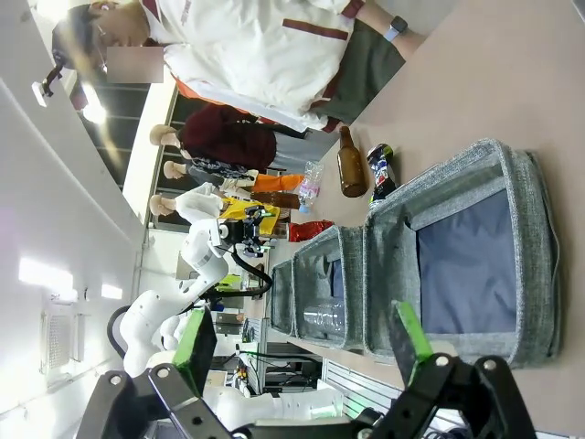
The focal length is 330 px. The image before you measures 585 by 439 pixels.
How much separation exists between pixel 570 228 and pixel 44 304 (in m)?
3.13

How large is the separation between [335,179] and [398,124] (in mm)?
332

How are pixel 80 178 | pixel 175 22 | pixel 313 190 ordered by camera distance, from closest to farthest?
1. pixel 175 22
2. pixel 313 190
3. pixel 80 178

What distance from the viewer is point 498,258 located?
0.33 m

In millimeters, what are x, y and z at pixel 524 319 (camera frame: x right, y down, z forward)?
(190, 77, 219)

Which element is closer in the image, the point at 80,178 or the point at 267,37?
the point at 267,37

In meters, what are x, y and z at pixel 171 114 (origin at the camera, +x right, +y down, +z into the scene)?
(-2.303, -2.111, 5.746)

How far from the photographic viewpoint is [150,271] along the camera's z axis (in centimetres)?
524.5

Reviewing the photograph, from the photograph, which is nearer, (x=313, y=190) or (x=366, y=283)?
(x=366, y=283)

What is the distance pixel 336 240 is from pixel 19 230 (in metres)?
2.39

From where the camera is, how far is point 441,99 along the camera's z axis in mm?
468

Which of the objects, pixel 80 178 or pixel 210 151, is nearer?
pixel 210 151

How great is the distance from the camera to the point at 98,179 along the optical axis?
10.979ft

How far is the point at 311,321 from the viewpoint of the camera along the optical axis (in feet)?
2.45

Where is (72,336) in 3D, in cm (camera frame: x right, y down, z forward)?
(-221.9, 110.5, 268.9)

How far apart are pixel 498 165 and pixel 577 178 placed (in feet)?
0.30

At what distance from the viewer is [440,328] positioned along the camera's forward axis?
16.31 inches

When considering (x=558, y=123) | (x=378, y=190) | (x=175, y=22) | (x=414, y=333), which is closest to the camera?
(x=414, y=333)

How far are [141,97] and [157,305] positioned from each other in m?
5.75

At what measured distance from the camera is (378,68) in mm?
748

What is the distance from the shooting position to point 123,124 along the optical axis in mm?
5316

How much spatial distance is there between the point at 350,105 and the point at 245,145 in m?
1.35

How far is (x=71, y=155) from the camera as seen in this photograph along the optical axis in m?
2.58
